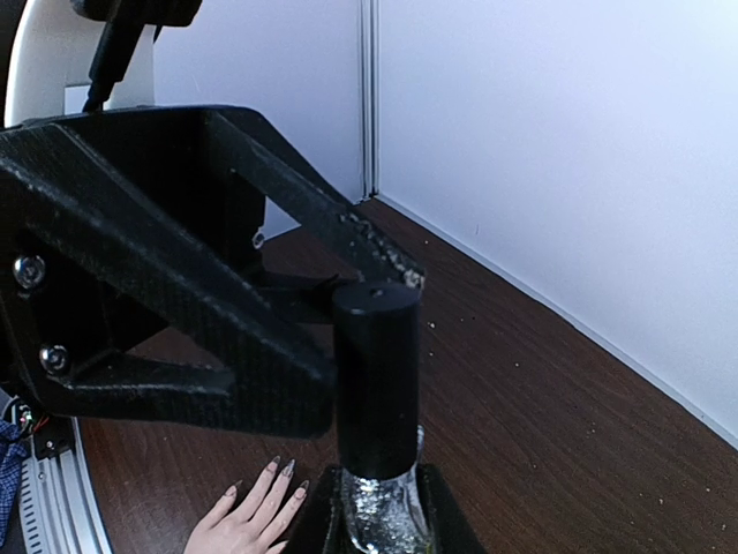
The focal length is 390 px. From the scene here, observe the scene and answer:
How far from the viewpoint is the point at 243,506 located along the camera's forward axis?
341 mm

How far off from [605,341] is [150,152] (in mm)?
648

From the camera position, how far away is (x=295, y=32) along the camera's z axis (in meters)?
0.62

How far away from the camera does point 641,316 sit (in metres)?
0.50

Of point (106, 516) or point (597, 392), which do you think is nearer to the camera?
point (106, 516)

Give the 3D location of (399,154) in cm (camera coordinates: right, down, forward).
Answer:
(5.4, -25.5, 80.5)

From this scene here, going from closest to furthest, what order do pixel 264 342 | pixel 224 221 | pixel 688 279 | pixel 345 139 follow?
pixel 264 342
pixel 224 221
pixel 688 279
pixel 345 139

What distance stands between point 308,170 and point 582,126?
0.52 m

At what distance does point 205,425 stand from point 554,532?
0.43m

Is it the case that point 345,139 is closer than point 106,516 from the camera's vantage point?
No

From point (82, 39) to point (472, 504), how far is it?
468 mm

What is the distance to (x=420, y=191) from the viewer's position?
31.47 inches

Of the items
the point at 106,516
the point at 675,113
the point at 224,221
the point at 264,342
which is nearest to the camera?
the point at 264,342

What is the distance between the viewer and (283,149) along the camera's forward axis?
99 mm

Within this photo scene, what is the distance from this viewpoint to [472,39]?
0.55m

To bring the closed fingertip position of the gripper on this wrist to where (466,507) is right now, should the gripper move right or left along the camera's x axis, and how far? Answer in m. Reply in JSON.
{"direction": "right", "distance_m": 0.098}

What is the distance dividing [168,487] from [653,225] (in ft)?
2.29

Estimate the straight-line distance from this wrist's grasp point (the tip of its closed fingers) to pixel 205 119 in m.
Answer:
0.11

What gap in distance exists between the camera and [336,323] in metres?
0.07

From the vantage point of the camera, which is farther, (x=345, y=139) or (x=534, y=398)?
(x=345, y=139)

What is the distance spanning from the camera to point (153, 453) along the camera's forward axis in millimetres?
399

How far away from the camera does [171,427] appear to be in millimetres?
430

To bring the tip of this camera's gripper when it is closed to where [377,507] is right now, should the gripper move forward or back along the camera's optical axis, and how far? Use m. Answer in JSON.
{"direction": "back", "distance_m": 0.025}

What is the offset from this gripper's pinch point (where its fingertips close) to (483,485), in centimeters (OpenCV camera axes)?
(12.1, 18.2, 29.2)

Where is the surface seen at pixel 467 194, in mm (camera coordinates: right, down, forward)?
(172, -147, 700)

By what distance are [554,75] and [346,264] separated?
1.515 ft

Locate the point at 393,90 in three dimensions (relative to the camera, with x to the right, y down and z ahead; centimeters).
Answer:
(4.0, -37.3, 73.8)
